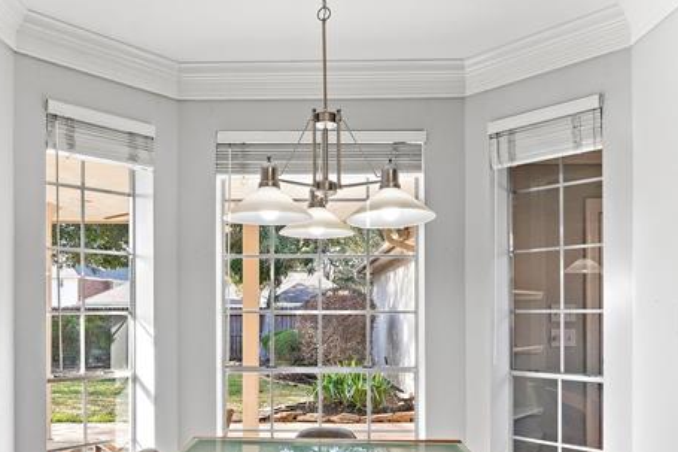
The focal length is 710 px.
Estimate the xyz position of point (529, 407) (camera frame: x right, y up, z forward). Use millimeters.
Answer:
(1059, -1022, 3875)

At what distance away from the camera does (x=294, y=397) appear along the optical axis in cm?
408

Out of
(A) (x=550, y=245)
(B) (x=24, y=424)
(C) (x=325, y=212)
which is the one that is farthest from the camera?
(A) (x=550, y=245)

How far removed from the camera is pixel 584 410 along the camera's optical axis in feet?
12.0

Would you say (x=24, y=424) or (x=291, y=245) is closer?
(x=24, y=424)

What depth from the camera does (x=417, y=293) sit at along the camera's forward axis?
13.5 feet

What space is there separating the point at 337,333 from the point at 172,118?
5.18ft

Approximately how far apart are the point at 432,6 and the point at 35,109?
1996 millimetres

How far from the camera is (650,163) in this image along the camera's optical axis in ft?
10.9

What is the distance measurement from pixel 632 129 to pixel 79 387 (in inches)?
120

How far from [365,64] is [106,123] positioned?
1477mm

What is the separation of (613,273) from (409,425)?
1417 mm

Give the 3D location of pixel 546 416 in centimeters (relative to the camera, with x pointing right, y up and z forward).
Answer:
(113, -105, 381)

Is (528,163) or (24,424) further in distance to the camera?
(528,163)

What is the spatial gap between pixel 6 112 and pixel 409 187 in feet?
7.22

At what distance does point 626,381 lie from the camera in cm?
343

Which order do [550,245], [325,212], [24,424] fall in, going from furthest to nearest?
[550,245]
[24,424]
[325,212]

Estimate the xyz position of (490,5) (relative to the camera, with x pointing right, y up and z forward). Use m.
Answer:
(0.72, 1.02, 3.54)

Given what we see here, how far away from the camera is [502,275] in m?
4.03

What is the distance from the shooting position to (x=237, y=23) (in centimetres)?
368

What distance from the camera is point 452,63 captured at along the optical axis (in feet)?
13.8

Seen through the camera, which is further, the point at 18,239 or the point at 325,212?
the point at 18,239

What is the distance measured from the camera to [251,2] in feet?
11.3
